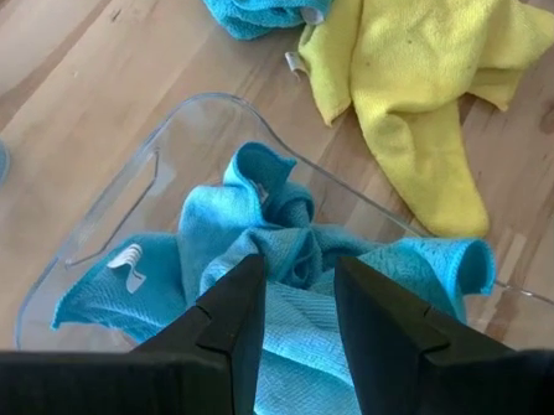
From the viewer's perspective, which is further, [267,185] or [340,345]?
[267,185]

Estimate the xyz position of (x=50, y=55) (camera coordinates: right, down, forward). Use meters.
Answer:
(-0.187, -0.126, 0.324)

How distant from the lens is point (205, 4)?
34.5cm

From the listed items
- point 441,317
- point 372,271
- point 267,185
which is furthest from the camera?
point 267,185

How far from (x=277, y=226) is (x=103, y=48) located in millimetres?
223

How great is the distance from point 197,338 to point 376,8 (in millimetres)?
321

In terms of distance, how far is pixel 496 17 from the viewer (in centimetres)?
31.2

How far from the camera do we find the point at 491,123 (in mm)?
346

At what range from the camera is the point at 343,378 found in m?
0.183

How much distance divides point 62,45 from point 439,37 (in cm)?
30.5

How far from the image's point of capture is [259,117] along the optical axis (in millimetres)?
327

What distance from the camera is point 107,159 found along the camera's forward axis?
1.019 ft

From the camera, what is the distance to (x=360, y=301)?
0.273 ft

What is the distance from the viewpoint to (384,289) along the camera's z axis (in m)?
0.082

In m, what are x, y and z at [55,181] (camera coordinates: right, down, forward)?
(-0.171, -0.020, 0.303)

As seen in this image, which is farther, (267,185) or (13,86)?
(13,86)

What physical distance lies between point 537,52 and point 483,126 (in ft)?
0.222

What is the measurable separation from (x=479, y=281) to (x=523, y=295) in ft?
0.448

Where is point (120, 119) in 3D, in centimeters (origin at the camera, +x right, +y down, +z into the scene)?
(-12.5, -7.1, 31.8)

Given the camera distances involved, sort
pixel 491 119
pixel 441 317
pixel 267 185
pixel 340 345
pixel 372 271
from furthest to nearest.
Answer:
pixel 491 119, pixel 267 185, pixel 340 345, pixel 372 271, pixel 441 317

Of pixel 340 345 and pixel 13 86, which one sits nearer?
pixel 340 345

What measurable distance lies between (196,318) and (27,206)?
289mm

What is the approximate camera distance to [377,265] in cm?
23.0
